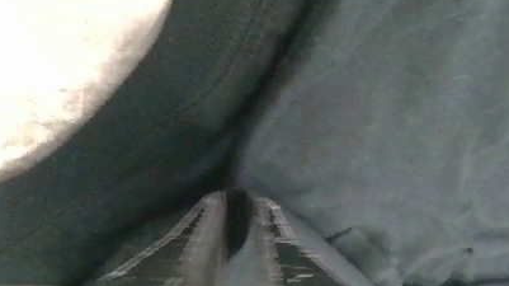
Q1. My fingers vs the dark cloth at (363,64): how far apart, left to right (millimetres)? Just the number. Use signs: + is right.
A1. 42

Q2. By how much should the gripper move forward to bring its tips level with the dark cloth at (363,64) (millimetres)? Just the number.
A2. 51

